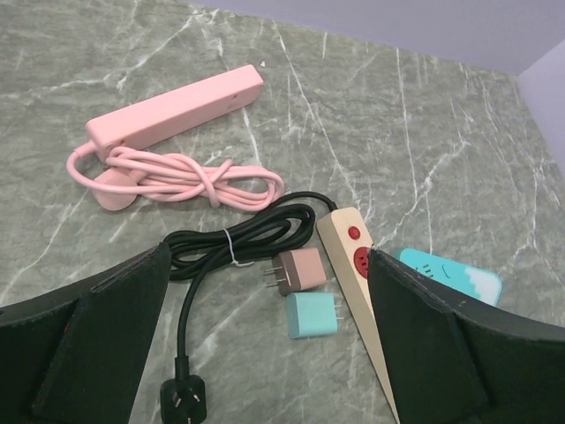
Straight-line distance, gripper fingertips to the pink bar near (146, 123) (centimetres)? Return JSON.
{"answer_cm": 24.1}
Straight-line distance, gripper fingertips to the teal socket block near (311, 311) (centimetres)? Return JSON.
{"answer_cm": 20.2}
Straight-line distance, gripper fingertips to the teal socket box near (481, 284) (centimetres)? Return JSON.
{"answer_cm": 36.1}
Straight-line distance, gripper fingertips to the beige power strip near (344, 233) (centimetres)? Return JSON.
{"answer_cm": 23.9}
